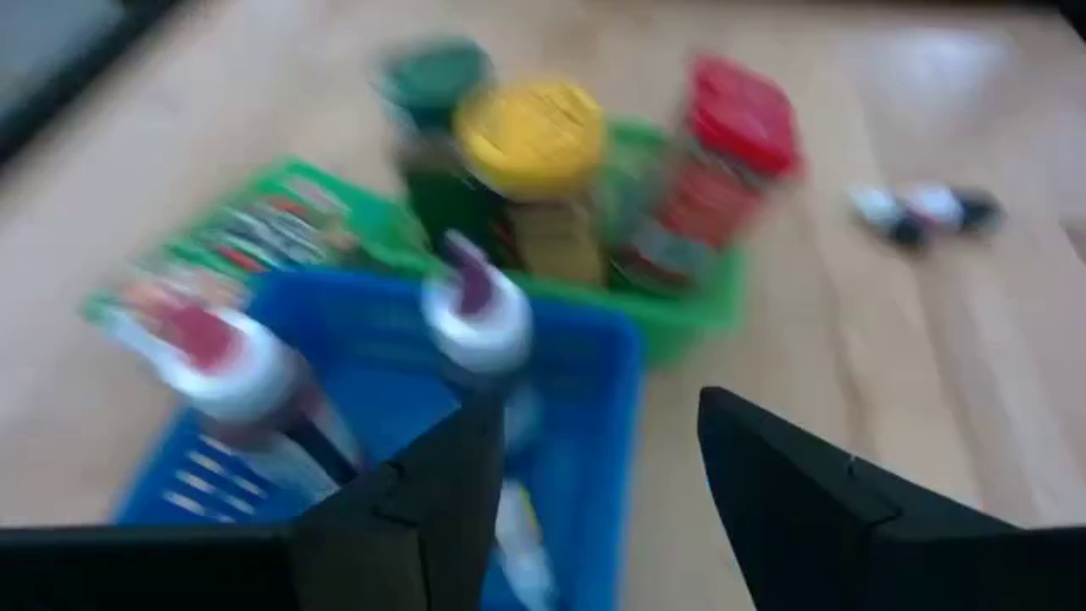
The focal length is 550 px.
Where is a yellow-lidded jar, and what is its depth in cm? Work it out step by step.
Location: (530, 124)
Opposite edges: (530, 82), (530, 272)
Span in pixels = 272 - 82 = 190 px
Real span ~ 7.0 cm
Depth = focal length * real span / span in pixels = 550 * 7.0 / 190 = 20.3 cm
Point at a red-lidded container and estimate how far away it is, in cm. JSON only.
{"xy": [733, 153], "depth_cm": 19.6}
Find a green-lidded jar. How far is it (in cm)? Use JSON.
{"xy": [435, 70], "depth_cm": 20.5}
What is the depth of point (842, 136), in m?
0.354
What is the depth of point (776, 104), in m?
0.217
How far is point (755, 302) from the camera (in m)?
0.279
